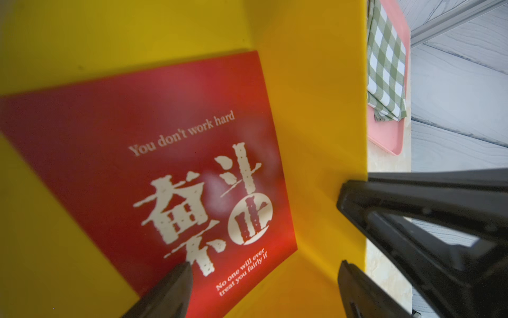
Please indicate whether the gripper jaws are to the right or left of the green-white checked cloth seen at column 385, row 47 in the image.
left
gripper close to the pink tray seen at column 385, row 133: should it move right or left to line up?
right
To get to the green-white checked cloth seen at column 385, row 47, what vertical direction in the photo does the pink tray seen at column 385, row 133 need to move in?
up
